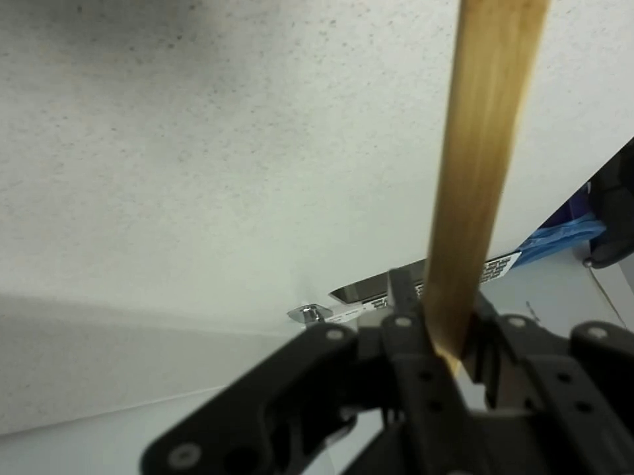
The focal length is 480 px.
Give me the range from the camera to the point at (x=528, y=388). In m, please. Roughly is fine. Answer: It's 0.09 meters away.
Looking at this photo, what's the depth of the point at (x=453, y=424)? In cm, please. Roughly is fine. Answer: It's roughly 8 centimeters from the lens.
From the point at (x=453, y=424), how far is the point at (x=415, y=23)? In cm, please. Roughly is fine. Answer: Looks like 19 centimeters.
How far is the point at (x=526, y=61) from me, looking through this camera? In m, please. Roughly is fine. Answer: Estimated at 0.09 meters.
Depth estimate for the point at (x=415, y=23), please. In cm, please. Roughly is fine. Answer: That's 22 centimeters.
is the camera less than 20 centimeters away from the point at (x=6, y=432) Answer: no
